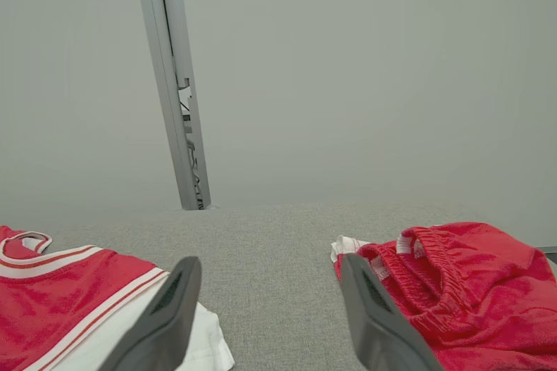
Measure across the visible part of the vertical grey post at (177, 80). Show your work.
True span ≈ 6.8 cm
Opposite edges: (157, 83), (193, 78)
Span in pixels = √((193 - 157)² + (83 - 78)²) = 36 px
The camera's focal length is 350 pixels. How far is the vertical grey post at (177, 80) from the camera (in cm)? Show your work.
Depth = focal length · true span / span in pixels = 350 · 6.8 / 36 = 66.1 cm
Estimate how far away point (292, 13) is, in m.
0.612
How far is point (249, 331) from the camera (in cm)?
25.4
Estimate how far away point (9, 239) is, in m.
0.345
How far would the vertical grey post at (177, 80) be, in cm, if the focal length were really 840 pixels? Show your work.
Depth = focal length · true span / span in pixels = 840 · 6.8 / 36 = 158.7 cm
